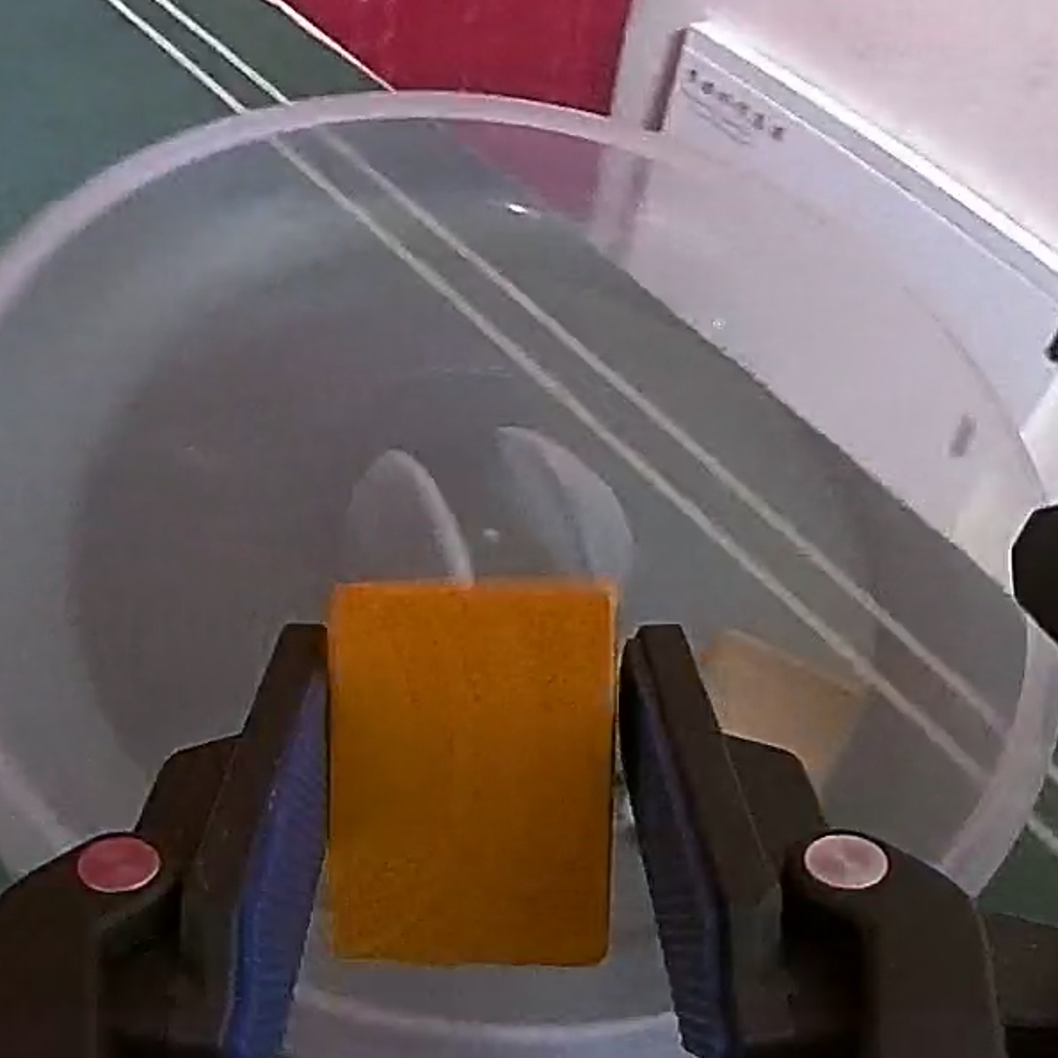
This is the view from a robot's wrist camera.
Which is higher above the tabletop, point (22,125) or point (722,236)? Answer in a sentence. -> Point (722,236) is higher.
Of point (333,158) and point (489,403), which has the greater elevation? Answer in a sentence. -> Point (333,158) is higher.
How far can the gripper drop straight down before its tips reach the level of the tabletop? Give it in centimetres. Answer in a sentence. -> The drop is 6.6 centimeters.
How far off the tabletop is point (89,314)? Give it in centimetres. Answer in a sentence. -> Its height is 2.2 centimeters.
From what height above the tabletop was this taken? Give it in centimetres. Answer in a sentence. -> The camera is at 18.4 centimeters.
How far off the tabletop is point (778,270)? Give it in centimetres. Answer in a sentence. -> It's 2.1 centimeters up.
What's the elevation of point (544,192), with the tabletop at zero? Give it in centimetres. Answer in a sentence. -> It's 1.5 centimeters up.
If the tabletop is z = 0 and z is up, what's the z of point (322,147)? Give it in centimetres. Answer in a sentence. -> Its height is 2.7 centimeters.
